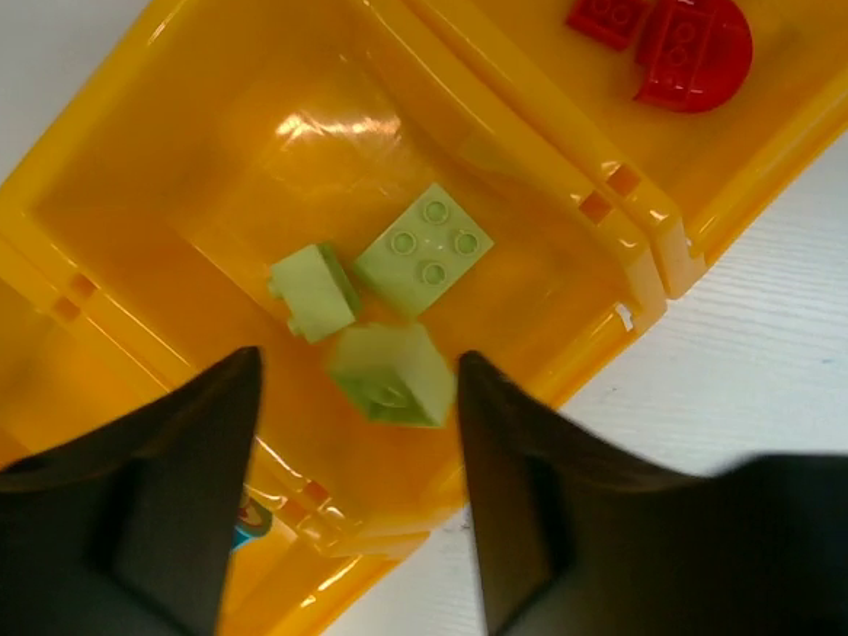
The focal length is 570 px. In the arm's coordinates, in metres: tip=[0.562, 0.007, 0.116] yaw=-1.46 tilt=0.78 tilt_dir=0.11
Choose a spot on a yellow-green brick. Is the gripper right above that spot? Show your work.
Yellow-green brick: pixel (387, 373)
Spot straight below the gripper: (361, 333)
Offset right in the image ≈ 0.009 m
Offset up in the image ≈ -0.011 m
Image right, in the arm's axes = (cos(yaw), sin(yaw)) = (cos(-1.46), sin(-1.46)) = (0.111, -0.994)
Image up, in the arm's axes = (-sin(yaw), cos(yaw)) = (0.994, 0.111)
Move = offset right × image right + offset up × image up = 0.009 × (0.111, -0.994) + (-0.011) × (0.994, 0.111) = (-0.010, -0.010) m
New position = tip + move = (0.562, 0.007) + (-0.010, -0.010) = (0.552, -0.003) m
Distance to move = √((-0.010)² + (-0.010)²) = 0.014 m
Lined up (within 0.02 m)? 0.014 < 0.02, so yes
